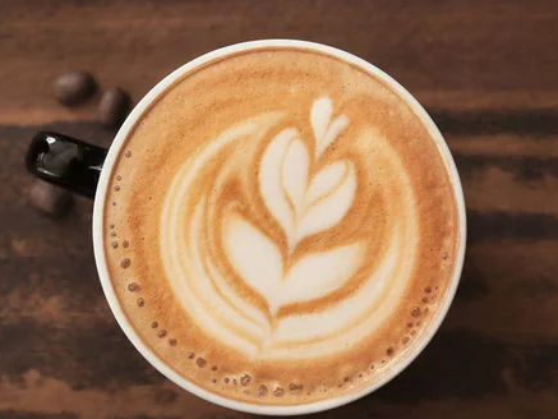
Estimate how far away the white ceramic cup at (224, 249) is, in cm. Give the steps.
Edge pixels: (110, 310), (446, 141)
True size ≈ 11.1 cm
Apparent size = sqrt((446 - 110)^2 + (310 - 141)^2) = 376 px
Focal length ≈ 1610 px
Depth = focal length * true size / apparent size = 1610 * 11.1 / 376 = 47.5 cm
